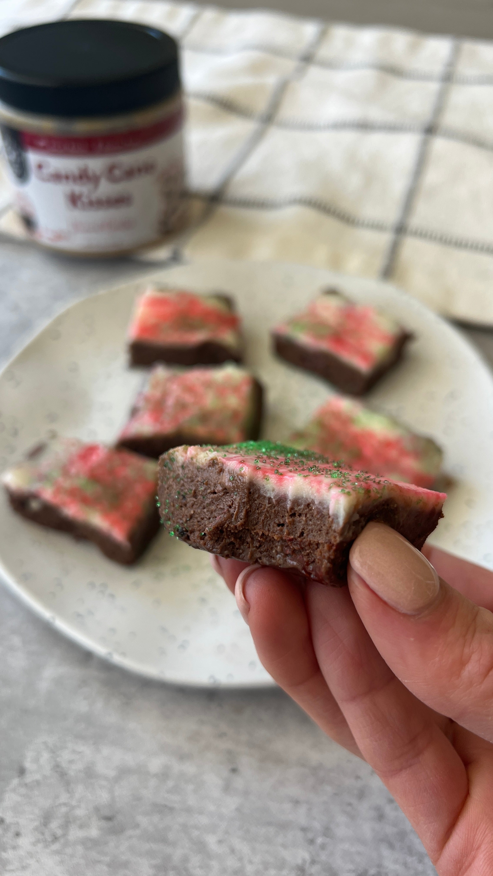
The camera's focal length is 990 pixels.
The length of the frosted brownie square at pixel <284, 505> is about 0.047 m.
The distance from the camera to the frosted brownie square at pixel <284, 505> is 0.163 m.
